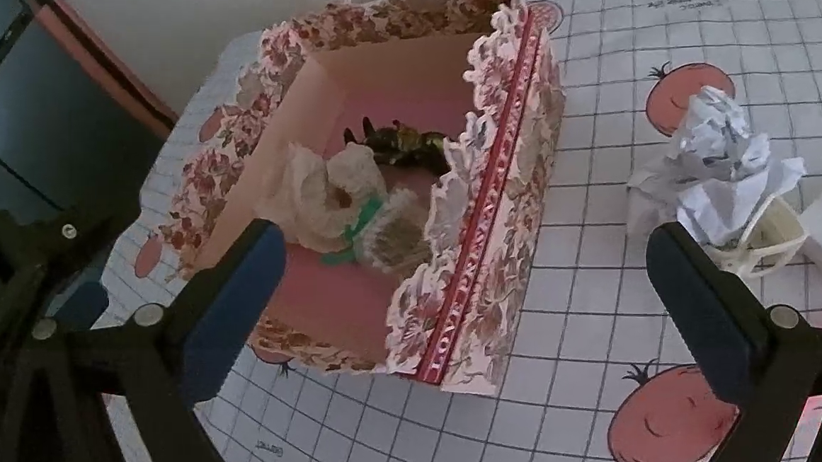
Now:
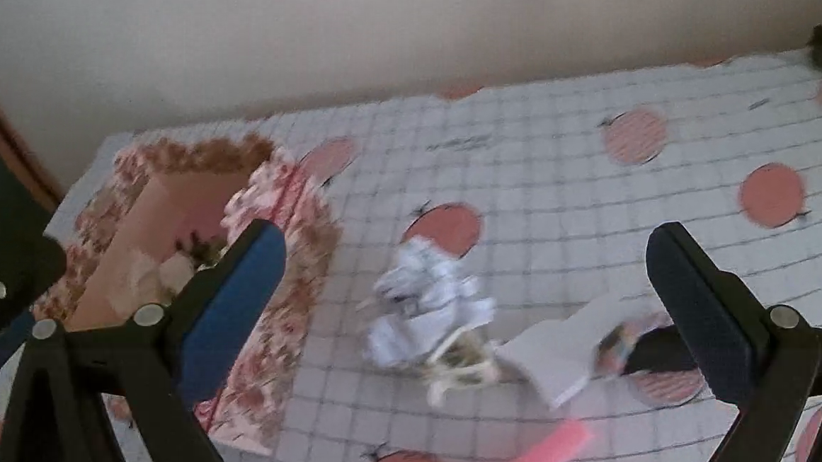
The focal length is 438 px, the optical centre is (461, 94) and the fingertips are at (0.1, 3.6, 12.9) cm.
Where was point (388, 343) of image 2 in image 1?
[697, 219]
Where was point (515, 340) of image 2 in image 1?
[807, 212]
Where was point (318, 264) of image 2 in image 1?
[551, 139]
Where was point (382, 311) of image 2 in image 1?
[678, 181]
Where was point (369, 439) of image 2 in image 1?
[635, 356]
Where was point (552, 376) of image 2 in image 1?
out of view
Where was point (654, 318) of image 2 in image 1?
out of view
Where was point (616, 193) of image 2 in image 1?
out of view
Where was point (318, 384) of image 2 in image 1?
[561, 292]
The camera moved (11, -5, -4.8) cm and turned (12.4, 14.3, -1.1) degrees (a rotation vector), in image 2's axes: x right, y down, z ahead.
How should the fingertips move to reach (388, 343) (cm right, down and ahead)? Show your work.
Match in image 1: (697, 219)
Lens distortion: too large to triangulate
Depth: about 23.5 cm
Right of the camera: about -4.5 cm
Down from the camera: about 15.4 cm
Offset = (right, down, depth) - fingertips = (-4.5, 15.4, 23.5) - (0.1, 3.6, 12.9) = (-4.6, 11.8, 10.6) cm
Would closing now pinch that exact spot? no
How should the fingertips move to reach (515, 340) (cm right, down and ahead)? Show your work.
Match in image 1: (807, 212)
Lens distortion: too large to triangulate
Depth: about 25.3 cm
Right of the camera: about 3.6 cm
Down from the camera: about 16.2 cm
Offset = (right, down, depth) - fingertips = (3.6, 16.2, 25.3) - (0.1, 3.6, 12.9) = (3.5, 12.6, 12.4) cm
Would closing now pinch that exact spot? no
